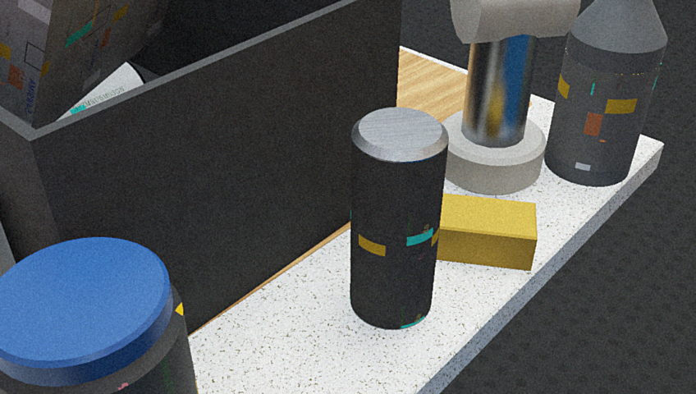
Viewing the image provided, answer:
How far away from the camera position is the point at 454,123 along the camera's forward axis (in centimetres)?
58.2

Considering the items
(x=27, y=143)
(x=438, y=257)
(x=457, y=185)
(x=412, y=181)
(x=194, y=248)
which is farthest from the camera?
(x=457, y=185)

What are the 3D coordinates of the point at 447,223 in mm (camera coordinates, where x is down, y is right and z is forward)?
(18, 68, 486)

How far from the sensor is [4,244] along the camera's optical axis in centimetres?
38.5

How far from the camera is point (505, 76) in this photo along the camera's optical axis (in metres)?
0.52

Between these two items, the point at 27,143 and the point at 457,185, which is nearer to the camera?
the point at 27,143

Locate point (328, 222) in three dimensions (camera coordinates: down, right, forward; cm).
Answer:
(1.9, -1.4, 51.4)

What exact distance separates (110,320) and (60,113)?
0.909 feet

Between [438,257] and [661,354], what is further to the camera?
[661,354]

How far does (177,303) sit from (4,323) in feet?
0.23

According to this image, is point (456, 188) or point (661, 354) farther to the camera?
point (661, 354)

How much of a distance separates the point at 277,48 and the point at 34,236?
0.534 ft

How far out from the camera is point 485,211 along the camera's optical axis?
1.629 feet

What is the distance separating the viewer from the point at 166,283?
1.021 ft

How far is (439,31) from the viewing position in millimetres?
2646

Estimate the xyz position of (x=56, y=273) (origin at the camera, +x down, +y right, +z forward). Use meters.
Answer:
(0.034, -0.128, 0.315)

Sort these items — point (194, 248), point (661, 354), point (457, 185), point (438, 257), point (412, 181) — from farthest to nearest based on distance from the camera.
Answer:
1. point (661, 354)
2. point (457, 185)
3. point (438, 257)
4. point (194, 248)
5. point (412, 181)

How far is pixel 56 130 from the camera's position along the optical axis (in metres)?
0.32

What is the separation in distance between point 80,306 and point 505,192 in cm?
35.1

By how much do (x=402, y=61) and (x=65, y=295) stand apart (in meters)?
0.51

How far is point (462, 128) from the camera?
0.57 m

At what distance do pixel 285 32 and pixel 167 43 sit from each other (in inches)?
12.29

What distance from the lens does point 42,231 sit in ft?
1.16
